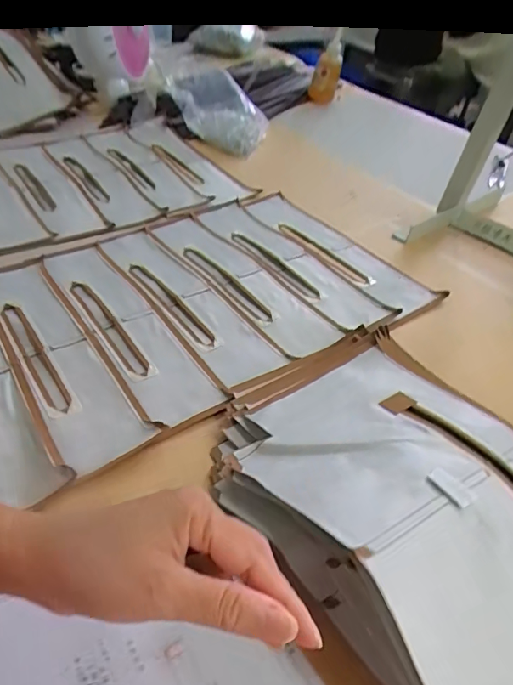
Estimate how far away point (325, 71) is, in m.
1.102
